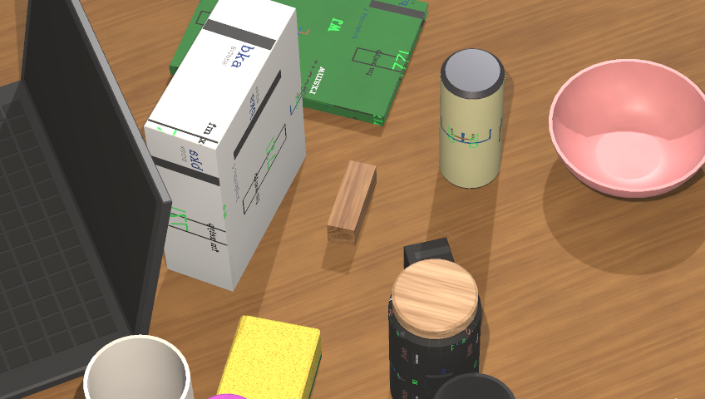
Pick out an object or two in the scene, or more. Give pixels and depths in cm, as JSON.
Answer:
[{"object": "jar", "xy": [432, 327], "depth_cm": 168.1}, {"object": "can", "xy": [470, 117], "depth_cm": 184.3}]

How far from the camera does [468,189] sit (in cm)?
193.0

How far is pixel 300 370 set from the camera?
1.783 m

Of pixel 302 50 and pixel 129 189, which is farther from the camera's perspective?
pixel 302 50

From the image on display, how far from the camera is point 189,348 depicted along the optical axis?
1843 mm

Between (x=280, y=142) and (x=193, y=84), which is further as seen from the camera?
(x=280, y=142)

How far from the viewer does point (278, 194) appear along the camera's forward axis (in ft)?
6.273

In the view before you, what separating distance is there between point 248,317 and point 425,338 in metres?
0.184

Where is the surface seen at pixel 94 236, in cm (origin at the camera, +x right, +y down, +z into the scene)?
(-21.7, 3.1, 187.8)

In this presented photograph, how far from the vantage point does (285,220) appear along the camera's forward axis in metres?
1.915

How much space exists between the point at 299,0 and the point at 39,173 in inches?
11.57

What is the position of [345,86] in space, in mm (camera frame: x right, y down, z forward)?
(-6, -101, 1983)

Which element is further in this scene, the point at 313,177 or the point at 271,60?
the point at 313,177

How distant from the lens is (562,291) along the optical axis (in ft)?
6.125

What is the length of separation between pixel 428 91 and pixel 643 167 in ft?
0.674

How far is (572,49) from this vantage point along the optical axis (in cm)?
201.7

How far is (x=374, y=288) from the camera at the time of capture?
1873 millimetres

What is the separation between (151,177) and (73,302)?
0.201 m
